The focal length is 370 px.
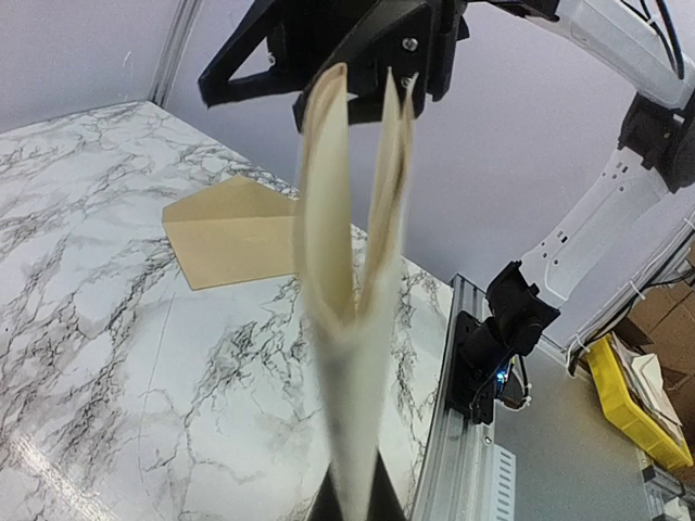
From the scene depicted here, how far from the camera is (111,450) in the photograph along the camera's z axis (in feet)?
0.649

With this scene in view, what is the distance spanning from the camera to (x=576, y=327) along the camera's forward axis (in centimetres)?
62.5

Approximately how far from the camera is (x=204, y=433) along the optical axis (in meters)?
0.247

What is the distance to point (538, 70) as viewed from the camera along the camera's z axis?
470 mm

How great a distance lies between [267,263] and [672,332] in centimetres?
233.2

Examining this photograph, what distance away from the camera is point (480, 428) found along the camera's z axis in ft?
1.282

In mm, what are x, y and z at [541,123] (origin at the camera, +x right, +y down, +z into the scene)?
(300, -232, 506)

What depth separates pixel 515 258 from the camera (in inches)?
24.38

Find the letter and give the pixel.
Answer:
(331, 255)

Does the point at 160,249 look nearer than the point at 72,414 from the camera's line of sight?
No

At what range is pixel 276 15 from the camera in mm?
146

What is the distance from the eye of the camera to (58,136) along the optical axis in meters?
0.403

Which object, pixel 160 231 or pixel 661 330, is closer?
pixel 160 231

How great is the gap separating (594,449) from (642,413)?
0.132 meters

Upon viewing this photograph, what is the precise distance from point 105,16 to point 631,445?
1228 millimetres

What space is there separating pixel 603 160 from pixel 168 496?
70.0 centimetres

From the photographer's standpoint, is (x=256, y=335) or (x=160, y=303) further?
(x=256, y=335)

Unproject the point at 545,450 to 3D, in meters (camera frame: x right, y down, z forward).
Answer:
(0.258, 0.246, 0.407)
